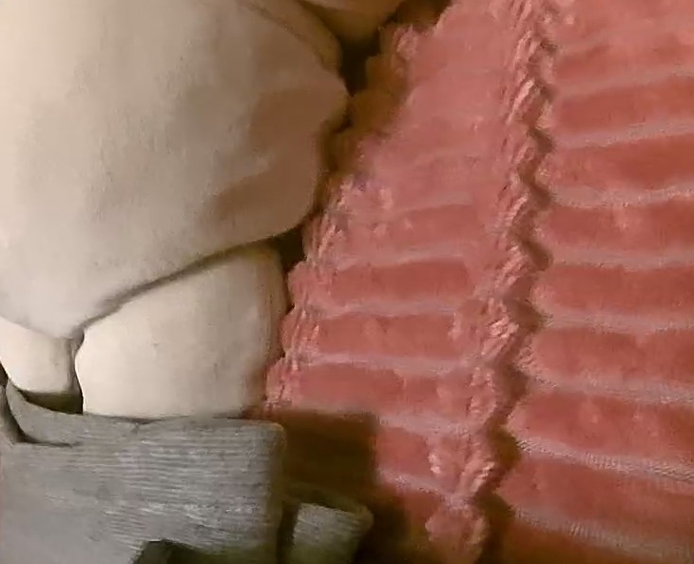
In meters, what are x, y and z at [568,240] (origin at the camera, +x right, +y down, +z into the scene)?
(0.042, -0.009, 0.128)

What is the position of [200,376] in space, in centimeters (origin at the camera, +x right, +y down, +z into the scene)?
(-3.7, 2.4, 17.2)

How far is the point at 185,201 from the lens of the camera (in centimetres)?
15.8

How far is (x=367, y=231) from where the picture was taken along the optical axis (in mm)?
174

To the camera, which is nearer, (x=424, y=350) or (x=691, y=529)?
(x=691, y=529)

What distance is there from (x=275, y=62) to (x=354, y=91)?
0.129 feet

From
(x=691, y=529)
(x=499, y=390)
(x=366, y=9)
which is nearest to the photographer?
(x=691, y=529)

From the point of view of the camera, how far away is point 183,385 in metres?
0.173

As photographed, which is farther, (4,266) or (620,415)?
(4,266)

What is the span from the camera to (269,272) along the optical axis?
17.9 cm

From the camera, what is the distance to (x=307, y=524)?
0.412 feet

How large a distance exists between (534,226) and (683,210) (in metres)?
0.032

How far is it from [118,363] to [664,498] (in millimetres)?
135

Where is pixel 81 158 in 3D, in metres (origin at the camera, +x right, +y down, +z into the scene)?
(-0.060, -0.030, 0.151)

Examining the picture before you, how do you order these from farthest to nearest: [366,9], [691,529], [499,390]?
[366,9] > [499,390] > [691,529]

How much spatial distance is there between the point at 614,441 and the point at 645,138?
0.182 feet

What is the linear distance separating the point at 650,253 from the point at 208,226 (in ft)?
0.324

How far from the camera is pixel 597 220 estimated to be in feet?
0.410

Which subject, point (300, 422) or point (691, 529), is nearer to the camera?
point (691, 529)

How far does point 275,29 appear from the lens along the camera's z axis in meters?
0.157

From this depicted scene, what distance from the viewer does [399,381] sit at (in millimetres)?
150

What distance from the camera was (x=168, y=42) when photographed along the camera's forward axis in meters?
0.146

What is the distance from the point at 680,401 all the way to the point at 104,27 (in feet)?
0.451
